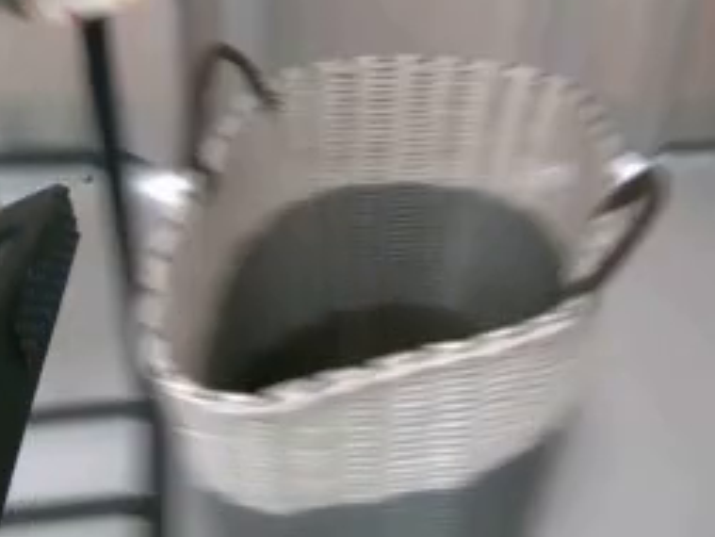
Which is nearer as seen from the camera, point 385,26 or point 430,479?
point 430,479

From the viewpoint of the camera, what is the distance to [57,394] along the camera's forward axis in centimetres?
113.4

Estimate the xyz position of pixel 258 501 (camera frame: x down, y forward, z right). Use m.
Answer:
(0.164, 0.650, -0.070)

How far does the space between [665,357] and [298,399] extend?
0.824 meters

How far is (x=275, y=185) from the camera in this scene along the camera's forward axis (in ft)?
2.868

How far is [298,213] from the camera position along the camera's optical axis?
0.929 m

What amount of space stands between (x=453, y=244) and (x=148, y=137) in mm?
688

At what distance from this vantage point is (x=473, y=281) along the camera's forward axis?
1043 mm

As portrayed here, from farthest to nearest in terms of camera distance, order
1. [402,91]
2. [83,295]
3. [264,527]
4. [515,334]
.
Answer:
[83,295]
[402,91]
[264,527]
[515,334]

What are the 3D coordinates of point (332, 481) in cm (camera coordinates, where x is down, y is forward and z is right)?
(14.4, 62.2, -1.8)

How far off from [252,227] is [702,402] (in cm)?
66.2

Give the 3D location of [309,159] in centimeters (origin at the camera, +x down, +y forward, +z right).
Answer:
(-10.8, 90.4, -4.8)

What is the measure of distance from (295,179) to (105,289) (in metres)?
0.505

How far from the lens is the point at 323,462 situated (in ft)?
1.981

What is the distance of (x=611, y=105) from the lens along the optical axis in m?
1.587

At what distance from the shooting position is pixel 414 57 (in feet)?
2.954

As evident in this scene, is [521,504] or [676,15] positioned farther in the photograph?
[676,15]

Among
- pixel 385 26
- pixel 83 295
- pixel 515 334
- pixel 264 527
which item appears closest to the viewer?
pixel 515 334

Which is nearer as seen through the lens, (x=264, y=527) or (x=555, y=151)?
(x=264, y=527)

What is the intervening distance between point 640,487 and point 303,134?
56.7cm

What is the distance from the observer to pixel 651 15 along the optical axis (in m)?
1.490

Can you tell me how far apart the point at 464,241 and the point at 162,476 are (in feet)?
1.415

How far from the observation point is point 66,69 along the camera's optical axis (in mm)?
1466
